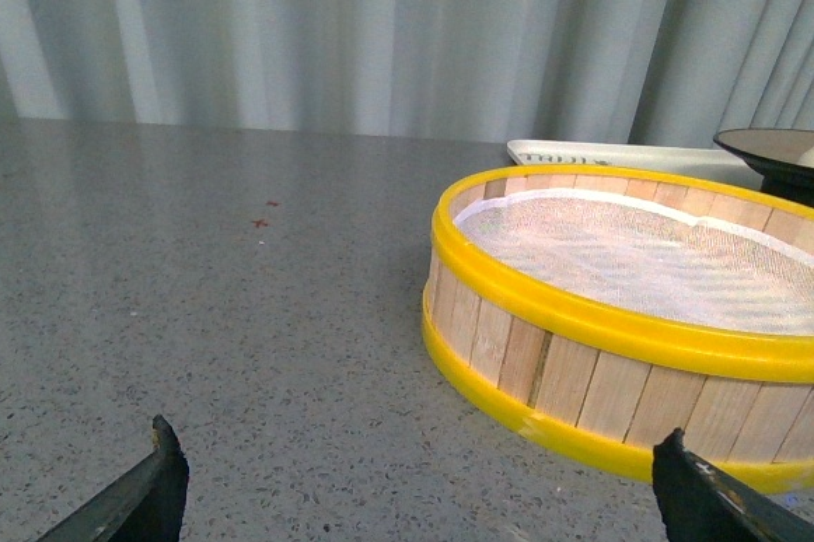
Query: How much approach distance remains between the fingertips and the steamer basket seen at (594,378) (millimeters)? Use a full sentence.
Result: The forward offset of the steamer basket seen at (594,378) from the gripper's fingertips along the gripper's pointing direction is 93 millimeters.
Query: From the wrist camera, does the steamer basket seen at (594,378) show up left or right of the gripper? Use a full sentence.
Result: The steamer basket seen at (594,378) lies to the gripper's right.
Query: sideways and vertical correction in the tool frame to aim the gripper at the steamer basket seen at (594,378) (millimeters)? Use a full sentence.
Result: The alignment correction needed for the steamer basket seen at (594,378) in the end effector's frame is 75 millimeters right and 43 millimeters down.
